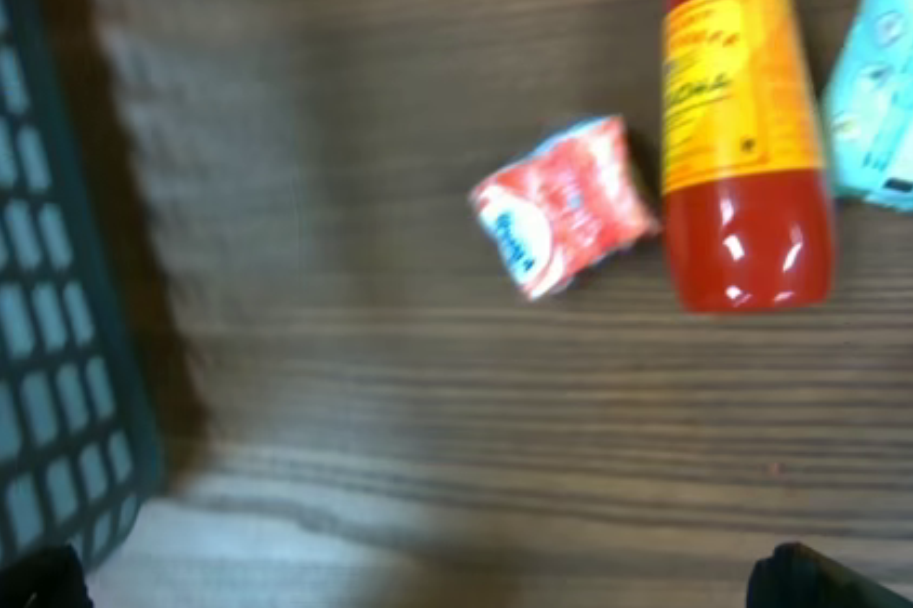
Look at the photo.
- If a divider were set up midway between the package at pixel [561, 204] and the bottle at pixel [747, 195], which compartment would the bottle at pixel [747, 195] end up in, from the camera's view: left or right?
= right
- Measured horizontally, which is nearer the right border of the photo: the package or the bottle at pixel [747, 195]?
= the bottle
